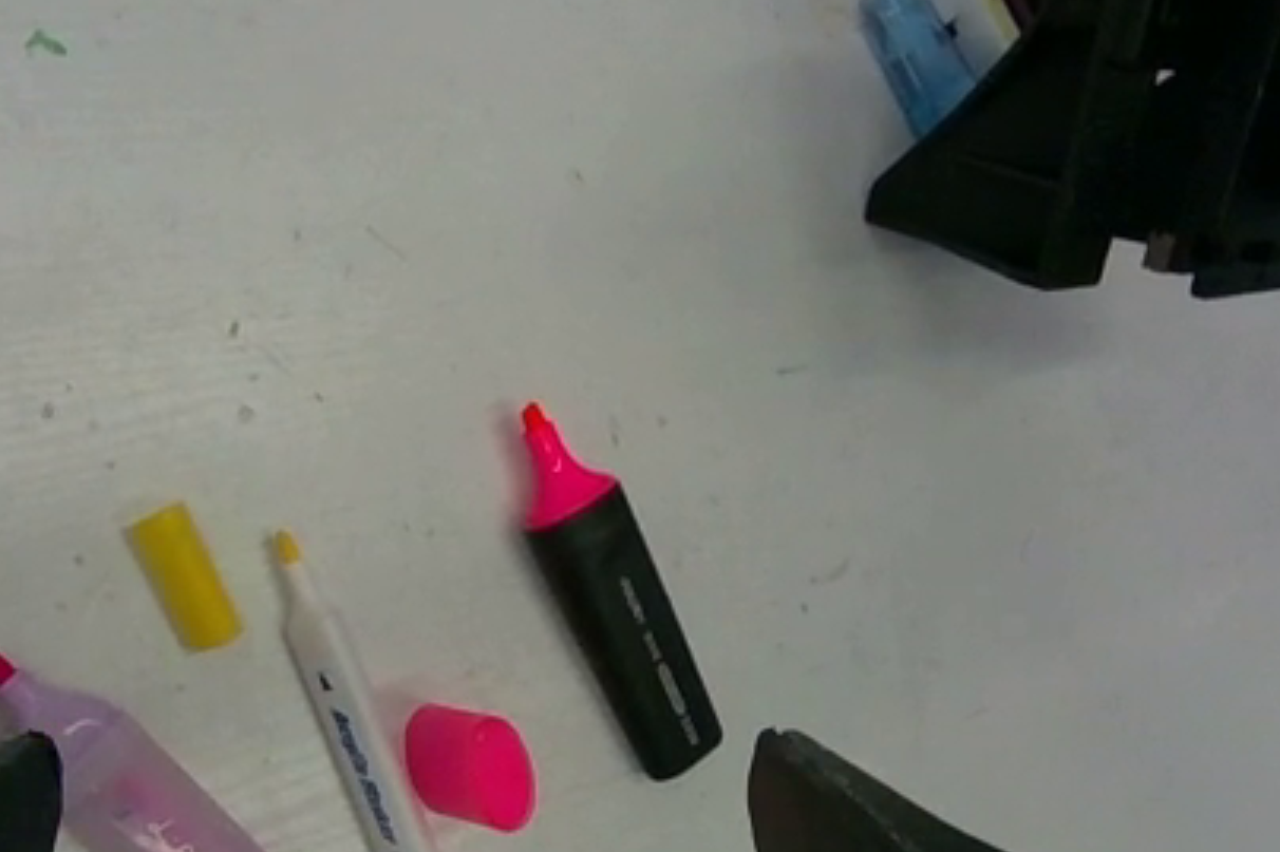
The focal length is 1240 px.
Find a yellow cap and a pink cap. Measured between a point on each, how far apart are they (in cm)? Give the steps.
Yellow cap: at (169, 546), depth ≈ 25.7 cm
Pink cap: at (464, 758), depth ≈ 26.3 cm
Gap across the image ≈ 7.6 cm
Depth gap = 26.3 − 25.7 = 0.6 cm
Straight-line distance = √(gap across the image² + depth gap²) = √(7.6² + 0.6²) = 7.6 cm
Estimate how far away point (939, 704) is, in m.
0.37
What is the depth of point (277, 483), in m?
0.27
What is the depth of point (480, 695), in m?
0.29
